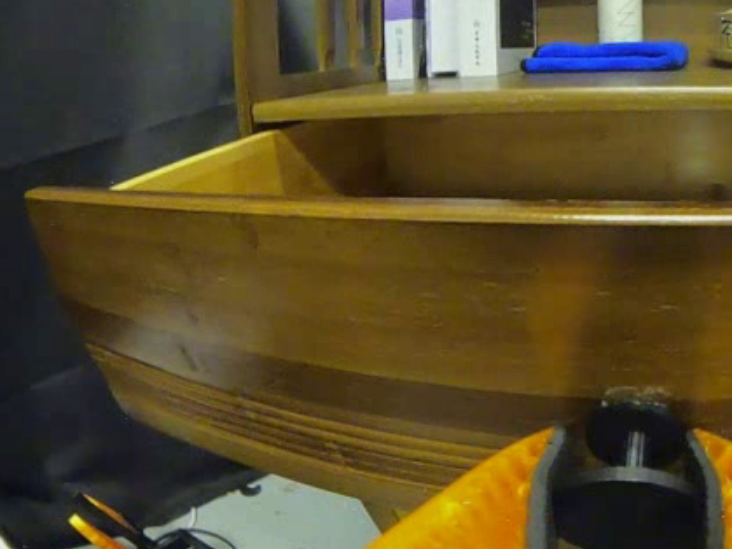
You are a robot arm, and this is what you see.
Distance of the folded blue cloth from camera < 330 mm? Return a boolean. False
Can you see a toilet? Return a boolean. False
Where in the image do you see the round dark knob, and how far from the camera (in mm)? (629, 490), 110 mm
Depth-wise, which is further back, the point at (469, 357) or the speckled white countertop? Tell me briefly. There isn't a speckled white countertop in this view.
Which one is closer up, the point at (708, 404) or the point at (724, 210)? Answer in a sentence. Of the point at (724, 210) and the point at (708, 404), the one nearer the lens is the point at (724, 210).
